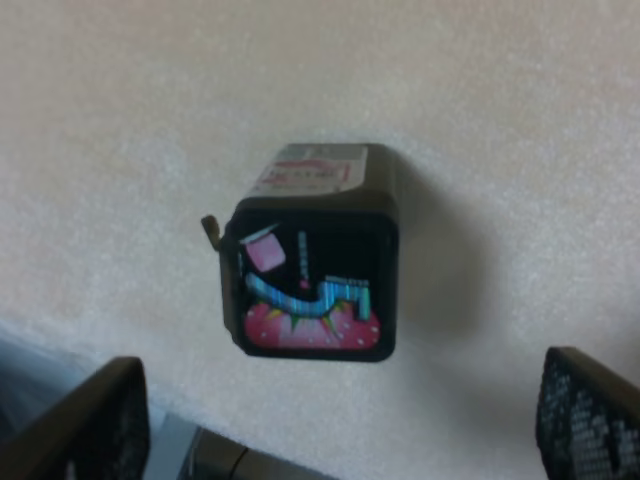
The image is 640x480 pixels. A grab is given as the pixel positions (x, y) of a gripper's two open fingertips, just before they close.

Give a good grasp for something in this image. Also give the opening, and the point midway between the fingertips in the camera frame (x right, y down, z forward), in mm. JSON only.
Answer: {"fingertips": [[196, 241], [434, 247]], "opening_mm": 69, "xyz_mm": [-1, 0, 174]}

